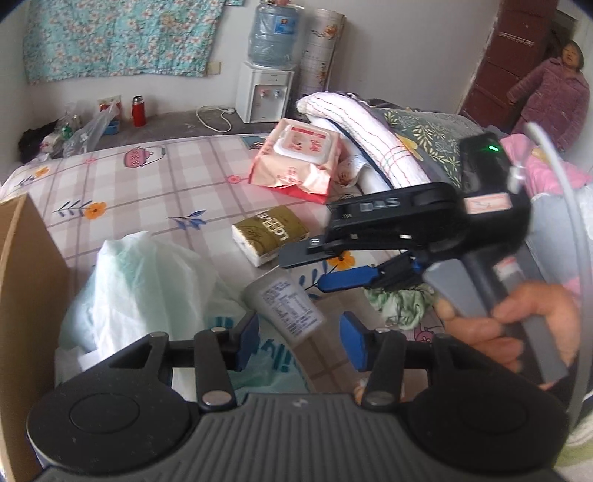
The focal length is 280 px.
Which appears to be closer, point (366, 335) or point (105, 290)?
point (366, 335)

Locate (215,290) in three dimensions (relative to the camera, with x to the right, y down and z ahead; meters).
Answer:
(-0.057, 0.024, 0.185)

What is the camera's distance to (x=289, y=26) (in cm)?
107.2

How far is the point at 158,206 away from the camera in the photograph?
0.315 meters

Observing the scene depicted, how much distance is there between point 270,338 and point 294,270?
118 mm

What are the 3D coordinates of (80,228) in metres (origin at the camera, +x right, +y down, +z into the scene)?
(-0.273, -0.033, 0.268)

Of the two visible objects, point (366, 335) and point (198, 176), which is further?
point (198, 176)

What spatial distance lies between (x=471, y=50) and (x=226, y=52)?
2080mm

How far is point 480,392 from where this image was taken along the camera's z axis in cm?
5.4

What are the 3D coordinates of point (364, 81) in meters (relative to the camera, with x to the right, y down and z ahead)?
(0.472, -1.234, 1.637)

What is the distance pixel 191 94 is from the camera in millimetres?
1357

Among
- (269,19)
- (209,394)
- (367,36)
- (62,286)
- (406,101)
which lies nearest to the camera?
(209,394)

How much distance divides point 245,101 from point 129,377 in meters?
1.611

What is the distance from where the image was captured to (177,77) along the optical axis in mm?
1229

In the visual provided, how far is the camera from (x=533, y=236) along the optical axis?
35.7 cm

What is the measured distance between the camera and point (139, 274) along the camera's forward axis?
0.143 meters

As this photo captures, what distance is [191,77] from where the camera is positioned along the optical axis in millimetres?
1273

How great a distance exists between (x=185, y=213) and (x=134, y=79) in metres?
1.455

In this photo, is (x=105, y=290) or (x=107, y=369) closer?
(x=107, y=369)

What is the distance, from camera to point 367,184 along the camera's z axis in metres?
0.411

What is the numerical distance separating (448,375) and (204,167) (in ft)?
1.320

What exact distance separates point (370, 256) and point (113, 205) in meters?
0.339

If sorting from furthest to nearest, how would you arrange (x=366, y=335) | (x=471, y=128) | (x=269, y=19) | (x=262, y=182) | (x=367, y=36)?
(x=367, y=36) → (x=269, y=19) → (x=471, y=128) → (x=262, y=182) → (x=366, y=335)
